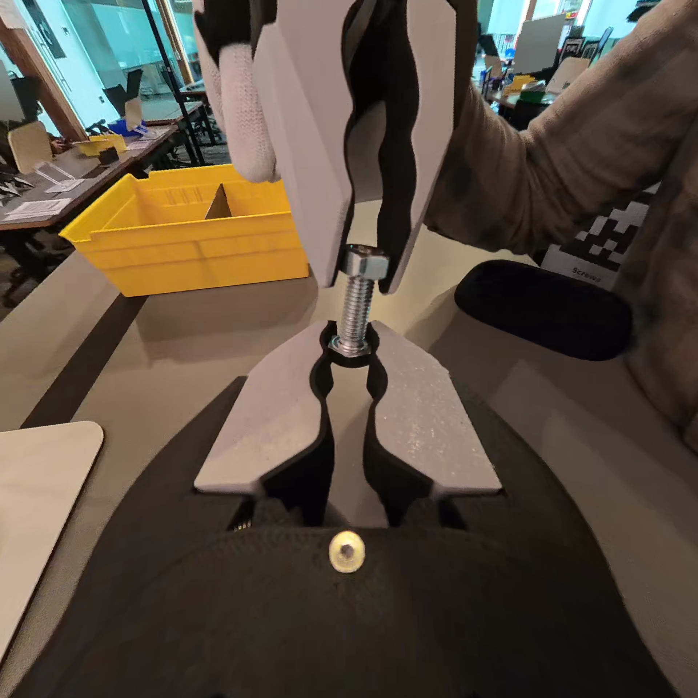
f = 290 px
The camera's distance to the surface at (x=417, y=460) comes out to 68 millimeters.
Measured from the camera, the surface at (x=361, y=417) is 277 millimeters away.
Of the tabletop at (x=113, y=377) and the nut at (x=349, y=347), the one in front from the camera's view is the nut.
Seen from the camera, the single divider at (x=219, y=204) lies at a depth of 474 millimeters.
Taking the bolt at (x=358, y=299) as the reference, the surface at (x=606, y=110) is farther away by 145 millimeters.
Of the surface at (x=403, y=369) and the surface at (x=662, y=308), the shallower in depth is the surface at (x=403, y=369).
